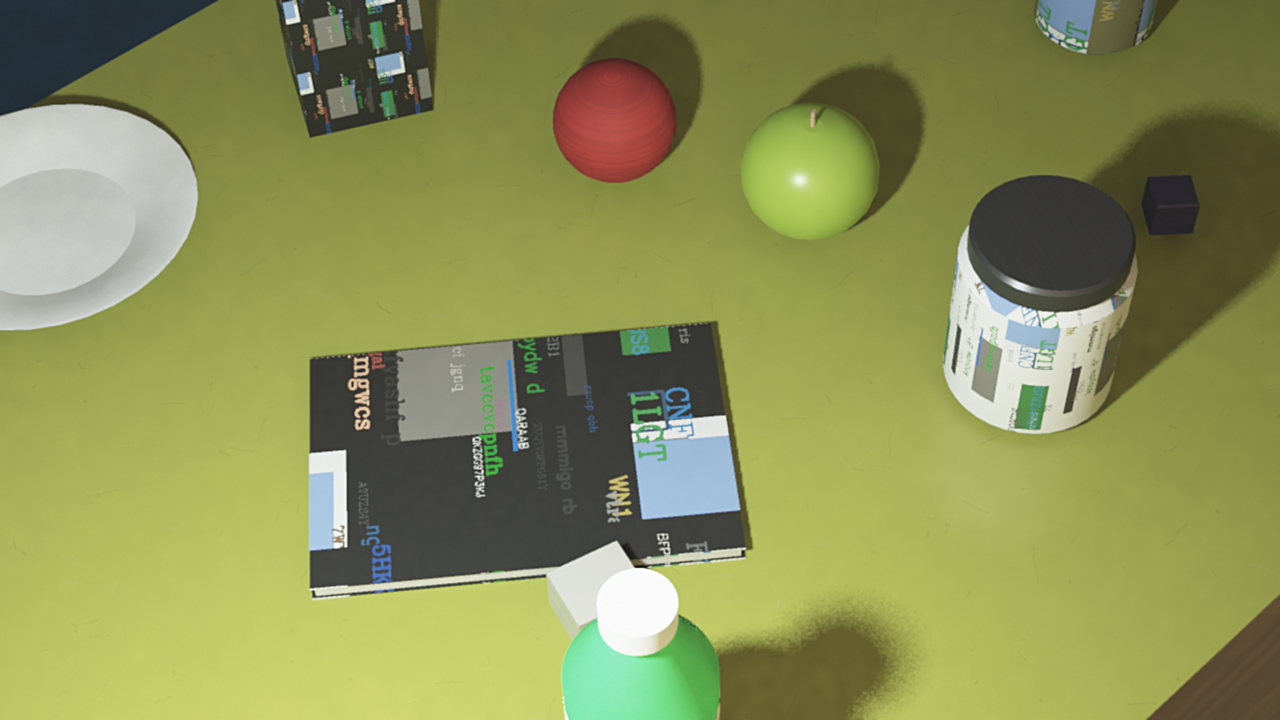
What's the actual width across the ball?
Options: 65 mm | 15 mm | 31 mm | 7 mm
65 mm
Is the jar located at (1039, 303) more than 36 mm in width?
Options: No | Yes
Yes
Could you tell me how long the jar located at (1039, 303) is in the real world?
Options: 126 mm | 81 mm
126 mm
Could you tell me how long the book is in the real world?
Options: 366 mm | 63 mm | 203 mm | 113 mm
203 mm
the block located at (1170, 205) how wide
Options: 41 mm | 29 mm
29 mm
